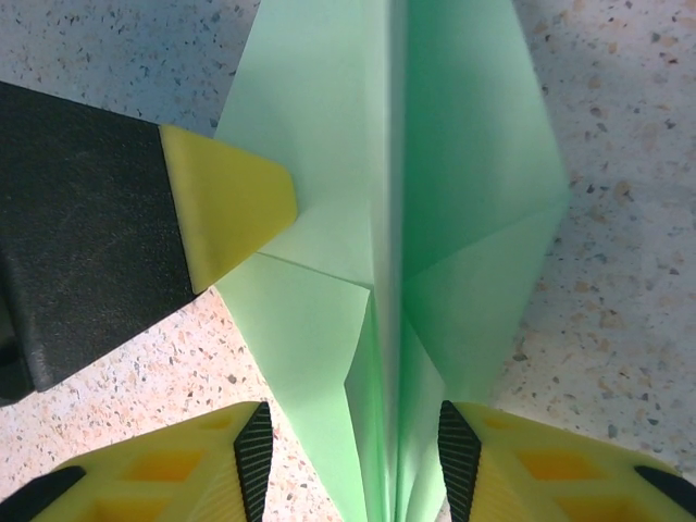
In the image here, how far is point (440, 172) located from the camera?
0.373 feet

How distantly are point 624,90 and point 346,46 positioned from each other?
0.072m

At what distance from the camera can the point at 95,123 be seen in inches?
3.09

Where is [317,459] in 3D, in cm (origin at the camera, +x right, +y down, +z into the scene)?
(-1.1, 6.4, 13.9)

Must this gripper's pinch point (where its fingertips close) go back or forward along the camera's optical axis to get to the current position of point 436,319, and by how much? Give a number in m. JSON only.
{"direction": "forward", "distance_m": 0.026}

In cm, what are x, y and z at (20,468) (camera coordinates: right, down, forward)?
(-17.4, 10.7, 22.3)

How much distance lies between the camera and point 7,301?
0.078m

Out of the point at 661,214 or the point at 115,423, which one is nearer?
the point at 661,214

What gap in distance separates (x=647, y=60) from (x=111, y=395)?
21.8 centimetres

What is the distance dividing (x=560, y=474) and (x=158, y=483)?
63 millimetres

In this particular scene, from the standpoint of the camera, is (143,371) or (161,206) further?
(143,371)

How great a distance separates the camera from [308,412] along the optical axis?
0.141 metres

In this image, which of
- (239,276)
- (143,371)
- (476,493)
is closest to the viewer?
(476,493)

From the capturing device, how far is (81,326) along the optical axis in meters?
0.082

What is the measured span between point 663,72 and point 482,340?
7.4 centimetres

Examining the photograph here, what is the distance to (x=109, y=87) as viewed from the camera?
0.557ft

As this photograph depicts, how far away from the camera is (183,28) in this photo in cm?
15.0

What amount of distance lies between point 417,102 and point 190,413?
13.8cm

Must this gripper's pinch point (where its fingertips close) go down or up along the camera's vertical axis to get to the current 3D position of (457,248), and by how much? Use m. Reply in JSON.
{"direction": "up", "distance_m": 0.039}

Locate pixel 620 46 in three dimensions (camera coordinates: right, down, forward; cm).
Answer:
(6.1, -4.9, 9.5)

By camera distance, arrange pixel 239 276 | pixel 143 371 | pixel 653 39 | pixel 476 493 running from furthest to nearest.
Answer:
pixel 143 371 → pixel 239 276 → pixel 653 39 → pixel 476 493

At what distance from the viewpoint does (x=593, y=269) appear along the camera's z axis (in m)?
0.101

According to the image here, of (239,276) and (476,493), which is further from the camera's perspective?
(239,276)

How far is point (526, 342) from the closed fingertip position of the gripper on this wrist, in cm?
4.9

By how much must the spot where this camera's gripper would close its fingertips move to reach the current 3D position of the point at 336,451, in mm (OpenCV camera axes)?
(-6, 26, 44)

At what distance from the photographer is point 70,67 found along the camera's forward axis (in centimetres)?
18.0

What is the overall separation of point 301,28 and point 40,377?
0.370ft
